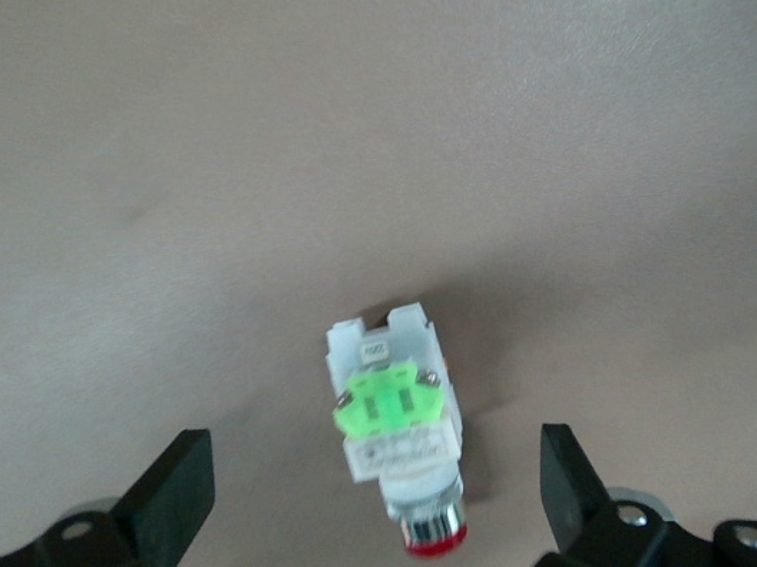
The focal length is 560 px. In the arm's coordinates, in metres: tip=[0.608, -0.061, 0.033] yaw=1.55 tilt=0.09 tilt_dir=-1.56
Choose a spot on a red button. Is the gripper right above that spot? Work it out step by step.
Red button: at (399, 431)
Spot straight below the gripper: (387, 418)
Gap right in the image ~ 0.003 m
Gap up in the image ~ -0.005 m
Image right, in the arm's axes = (cos(yaw), sin(yaw)) = (cos(1.55), sin(1.55)) = (0.021, 1.000)
Image up, in the arm's axes = (-sin(yaw), cos(yaw)) = (-1.000, 0.021)
Move = gap right * image right + gap up * image up = 0.003 * (0.021, 1.000) + (-0.005) * (-1.000, 0.021) = (0.005, 0.003) m
Target = tip + move = (0.608, -0.061) + (0.005, 0.003) = (0.613, -0.058) m
Distance to move = sqrt(0.005**2 + 0.003**2) = 0.006 m
Lined up (within 0.02 m)? 0.006 < 0.02, so yes
